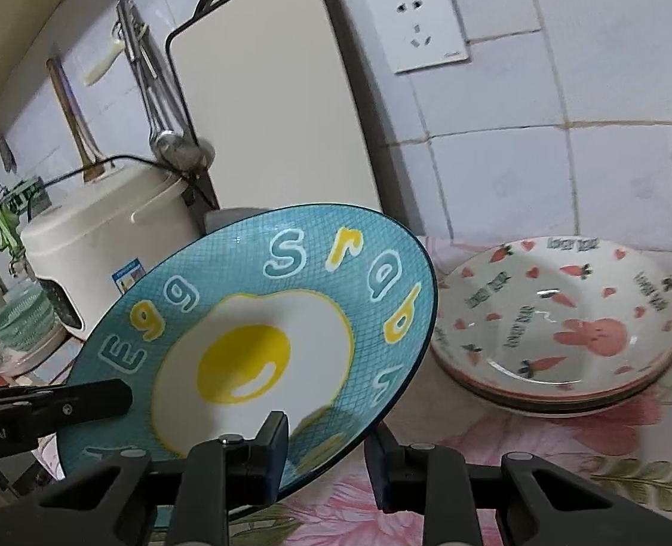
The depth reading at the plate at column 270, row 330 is 8.1 inches.
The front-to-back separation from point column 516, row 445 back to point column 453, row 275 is 4.7 inches.
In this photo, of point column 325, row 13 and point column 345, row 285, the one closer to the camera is point column 345, row 285.
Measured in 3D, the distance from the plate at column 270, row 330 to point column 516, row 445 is 6.9 inches.
